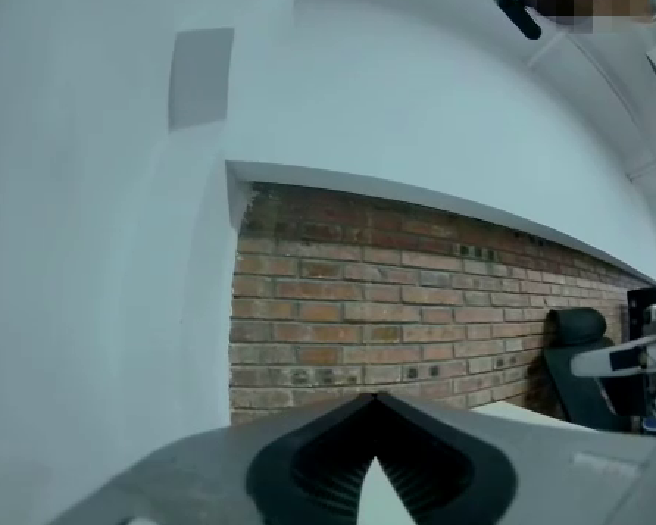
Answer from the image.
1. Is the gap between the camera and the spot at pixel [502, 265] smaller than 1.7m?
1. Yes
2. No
1
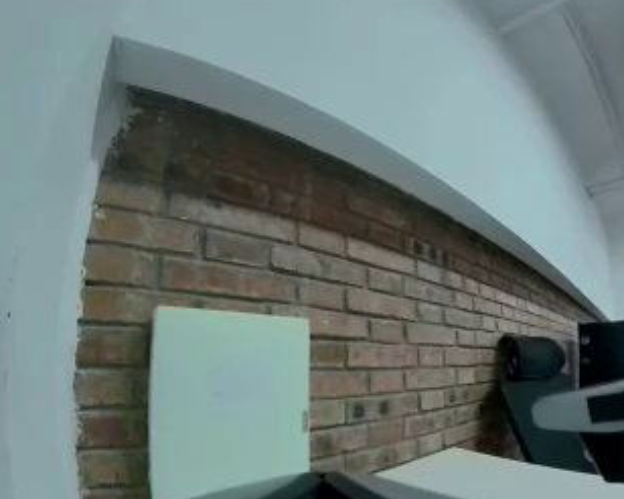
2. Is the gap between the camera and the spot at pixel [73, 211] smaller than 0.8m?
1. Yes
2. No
1
